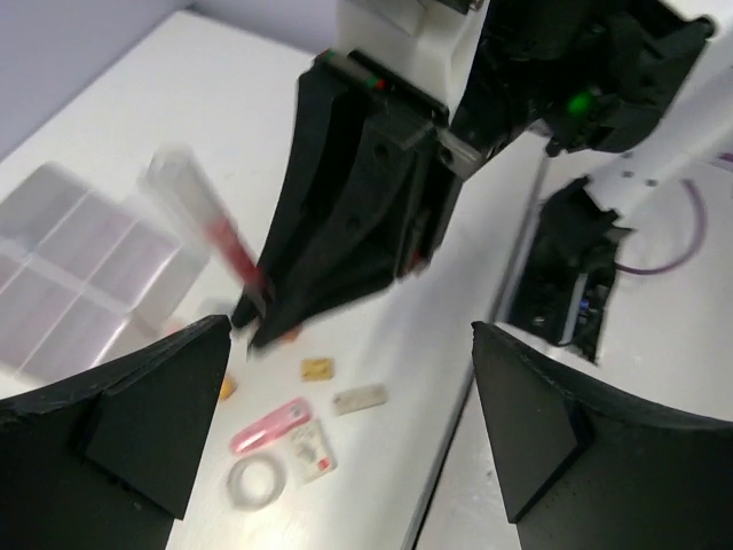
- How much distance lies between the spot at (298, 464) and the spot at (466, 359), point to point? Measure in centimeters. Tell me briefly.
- About 21.9 centimetres.
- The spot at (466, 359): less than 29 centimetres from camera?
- No.
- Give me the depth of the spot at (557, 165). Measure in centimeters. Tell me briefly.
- The camera is 67.0 centimetres from the spot at (557, 165).
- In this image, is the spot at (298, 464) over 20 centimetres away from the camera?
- Yes.
